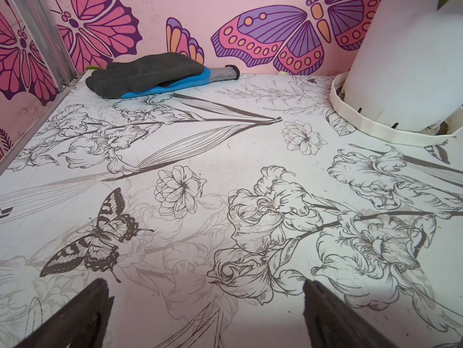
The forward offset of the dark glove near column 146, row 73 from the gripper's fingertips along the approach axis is 29 cm.
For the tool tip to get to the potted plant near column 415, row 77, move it 24 cm right, 8 cm up and 19 cm forward.
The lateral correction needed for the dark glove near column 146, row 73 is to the left.
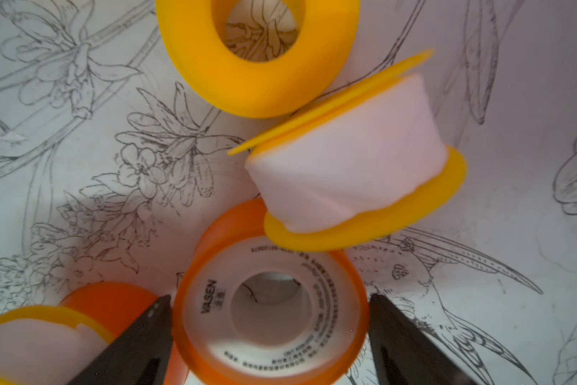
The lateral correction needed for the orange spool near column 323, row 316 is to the right.
